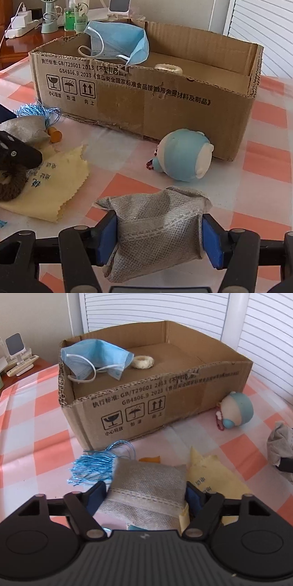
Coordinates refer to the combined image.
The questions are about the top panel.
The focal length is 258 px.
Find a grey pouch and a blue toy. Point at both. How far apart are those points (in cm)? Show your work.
Grey pouch: pixel (155, 228), depth ≈ 13.1 cm
Blue toy: pixel (186, 159), depth ≈ 21.0 cm
Difference across the image ≈ 4.3 cm
Depth difference = 21.0 − 13.1 = 7.9 cm
Distance = √(difference across the image² + depth difference²) = √(4.3² + 7.9²) = 9.0 cm
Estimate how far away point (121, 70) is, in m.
0.228
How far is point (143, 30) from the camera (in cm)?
37.2
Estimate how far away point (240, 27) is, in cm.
81.1
